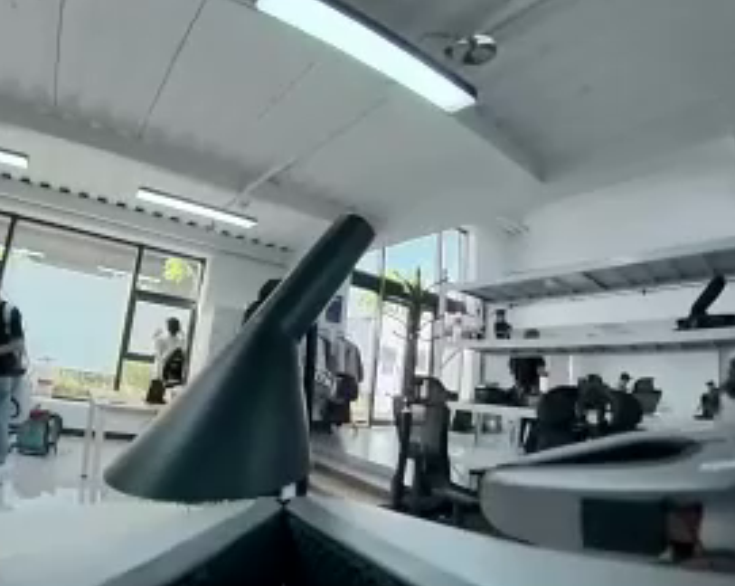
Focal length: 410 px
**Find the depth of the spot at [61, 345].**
About 3.75 m.

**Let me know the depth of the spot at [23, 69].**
About 1.86 m.

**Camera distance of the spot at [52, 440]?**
About 2.84 m.

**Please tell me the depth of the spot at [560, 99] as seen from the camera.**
About 2.36 m.

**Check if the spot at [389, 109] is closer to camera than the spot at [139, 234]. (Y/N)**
Y.

